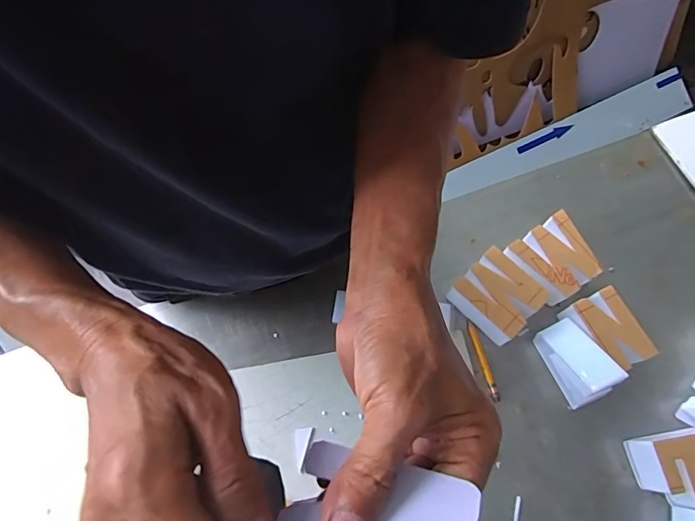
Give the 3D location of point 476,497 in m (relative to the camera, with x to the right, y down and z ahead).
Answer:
(0.056, 0.103, 0.193)

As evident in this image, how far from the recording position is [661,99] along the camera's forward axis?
5.037 ft

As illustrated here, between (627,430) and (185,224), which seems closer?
(185,224)

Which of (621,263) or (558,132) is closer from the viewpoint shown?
(621,263)

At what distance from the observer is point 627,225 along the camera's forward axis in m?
0.564

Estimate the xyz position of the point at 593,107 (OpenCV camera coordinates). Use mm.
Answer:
(920, -571, 1660)

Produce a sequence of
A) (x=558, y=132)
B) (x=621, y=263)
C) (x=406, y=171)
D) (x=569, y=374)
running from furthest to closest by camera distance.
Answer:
(x=558, y=132)
(x=621, y=263)
(x=569, y=374)
(x=406, y=171)

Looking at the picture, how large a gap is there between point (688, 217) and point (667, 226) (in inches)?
1.18

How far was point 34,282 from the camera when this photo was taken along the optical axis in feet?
0.767

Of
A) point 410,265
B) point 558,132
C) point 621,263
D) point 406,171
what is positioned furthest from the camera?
point 558,132

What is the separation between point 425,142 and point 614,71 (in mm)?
1680

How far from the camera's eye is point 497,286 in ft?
1.607

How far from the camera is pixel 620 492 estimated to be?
1.488 ft

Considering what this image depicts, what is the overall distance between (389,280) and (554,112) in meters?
1.444

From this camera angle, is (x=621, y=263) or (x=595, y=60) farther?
(x=595, y=60)

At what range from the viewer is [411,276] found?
230 millimetres

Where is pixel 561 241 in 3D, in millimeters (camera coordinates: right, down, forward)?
(245, -22, 505)

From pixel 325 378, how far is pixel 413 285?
294 millimetres

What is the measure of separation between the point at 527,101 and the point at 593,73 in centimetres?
42.2

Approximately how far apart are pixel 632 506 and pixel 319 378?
0.347m

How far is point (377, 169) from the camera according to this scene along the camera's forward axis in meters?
0.283

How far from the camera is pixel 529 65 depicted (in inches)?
54.35

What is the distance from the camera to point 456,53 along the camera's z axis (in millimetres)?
287
